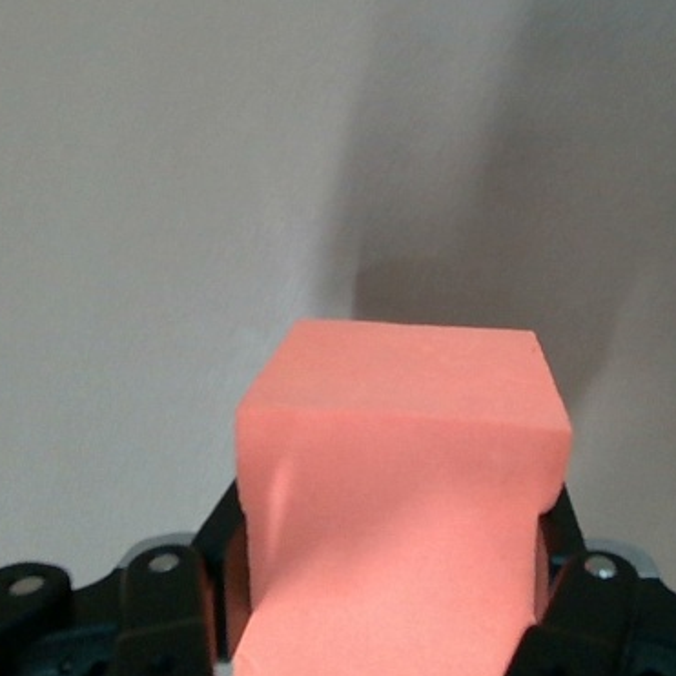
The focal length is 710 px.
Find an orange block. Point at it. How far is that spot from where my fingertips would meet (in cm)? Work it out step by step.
Where the fingertips would meet: at (400, 522), depth ≈ 16.4 cm
Orange block: at (405, 449), depth ≈ 12.8 cm
Ahead = object depth - fingertip depth = 12.8 - 16.4 = -3.6 cm
Right of the fingertips ≈ 0.3 cm
Down from the fingertips ≈ -2.7 cm
Distance = √(ahead² + right² + down²) = √((-3.6)² + 0.3² + (-2.7)²) = 4.5 cm
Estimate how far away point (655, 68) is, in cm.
20.5
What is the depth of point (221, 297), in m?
0.223
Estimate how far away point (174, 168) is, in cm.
21.8
